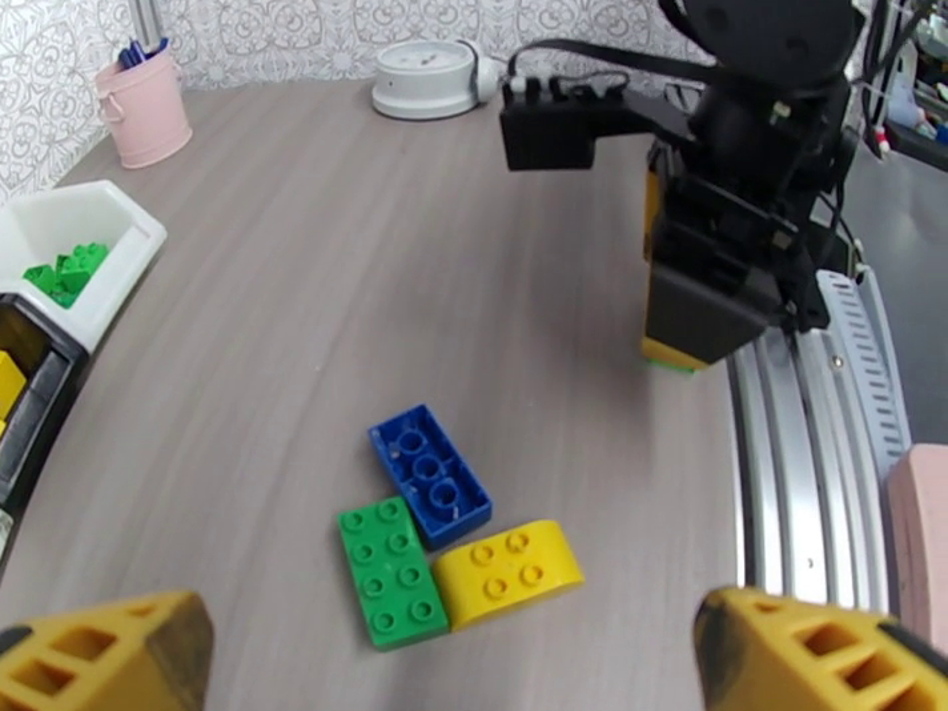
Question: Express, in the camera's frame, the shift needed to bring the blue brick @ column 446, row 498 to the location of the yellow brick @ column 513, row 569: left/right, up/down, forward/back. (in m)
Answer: right 0.03, down 0.02, back 0.03

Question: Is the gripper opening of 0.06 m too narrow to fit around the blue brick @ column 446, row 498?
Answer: no

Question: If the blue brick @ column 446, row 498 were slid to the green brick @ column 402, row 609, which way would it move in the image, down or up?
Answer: down

